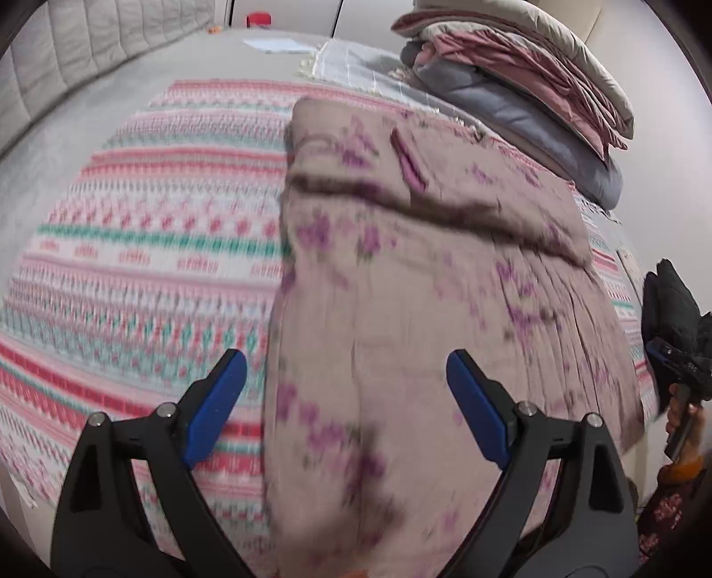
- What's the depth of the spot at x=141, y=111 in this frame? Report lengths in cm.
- Approximately 31.9 centimetres
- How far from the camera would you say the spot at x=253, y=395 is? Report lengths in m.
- Approximately 0.177 metres
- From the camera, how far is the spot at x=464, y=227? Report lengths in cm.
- Approximately 29.9 centimetres
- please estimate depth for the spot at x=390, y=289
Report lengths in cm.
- Approximately 22.6 centimetres
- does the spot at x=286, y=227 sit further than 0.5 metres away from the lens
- No
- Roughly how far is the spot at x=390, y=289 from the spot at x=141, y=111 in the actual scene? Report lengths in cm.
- Approximately 52.5 centimetres
